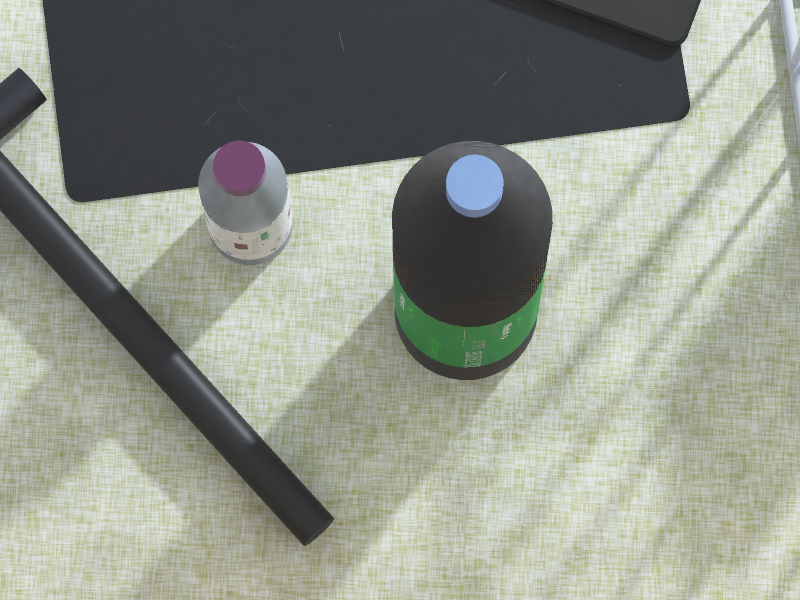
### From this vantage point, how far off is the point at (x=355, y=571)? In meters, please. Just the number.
2.04

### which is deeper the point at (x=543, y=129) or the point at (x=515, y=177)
point at (x=543, y=129)

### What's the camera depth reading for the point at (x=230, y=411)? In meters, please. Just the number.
2.04

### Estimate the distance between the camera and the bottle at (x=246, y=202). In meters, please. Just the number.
1.97

